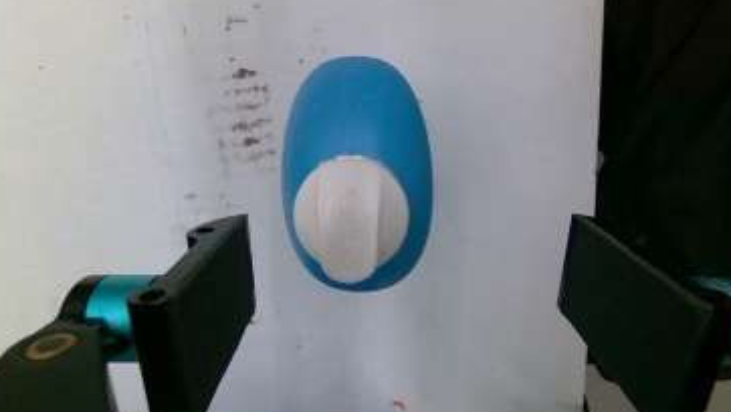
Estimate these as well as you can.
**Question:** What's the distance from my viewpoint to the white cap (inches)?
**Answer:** 4.5 inches

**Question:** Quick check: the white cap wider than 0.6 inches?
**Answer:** Yes

